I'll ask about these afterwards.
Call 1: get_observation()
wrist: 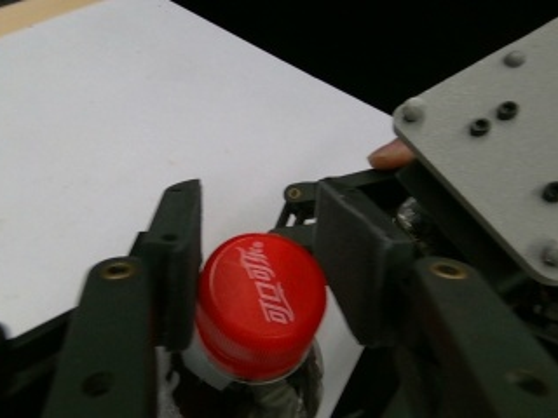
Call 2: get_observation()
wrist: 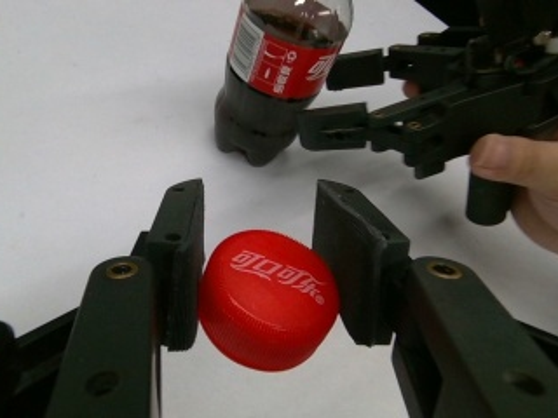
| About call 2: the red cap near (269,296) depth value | 8.4 cm |
